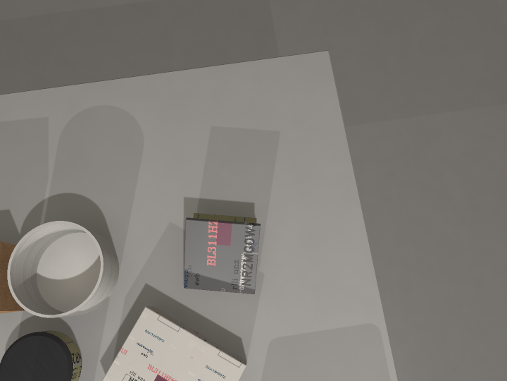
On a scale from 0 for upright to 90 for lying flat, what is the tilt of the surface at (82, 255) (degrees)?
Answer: 90
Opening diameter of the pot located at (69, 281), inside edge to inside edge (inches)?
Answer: 4.0
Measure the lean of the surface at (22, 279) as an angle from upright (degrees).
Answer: 1
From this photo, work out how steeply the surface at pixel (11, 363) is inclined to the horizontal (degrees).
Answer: 0
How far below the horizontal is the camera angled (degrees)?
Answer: 76
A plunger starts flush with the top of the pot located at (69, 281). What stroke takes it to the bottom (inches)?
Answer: 2.5
